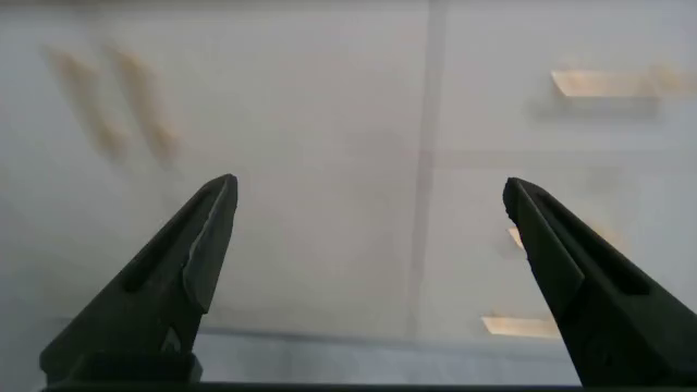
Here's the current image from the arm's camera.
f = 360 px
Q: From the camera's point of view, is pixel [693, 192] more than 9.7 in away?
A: Yes.
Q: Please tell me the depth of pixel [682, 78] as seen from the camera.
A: 16 in.
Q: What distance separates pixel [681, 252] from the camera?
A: 23 in.
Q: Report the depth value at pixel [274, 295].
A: 29 in.
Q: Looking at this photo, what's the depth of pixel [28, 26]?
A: 17 in.
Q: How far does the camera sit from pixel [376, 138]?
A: 20 in.
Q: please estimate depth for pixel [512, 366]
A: 30 in.
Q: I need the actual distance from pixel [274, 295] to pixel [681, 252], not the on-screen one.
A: 29 in.
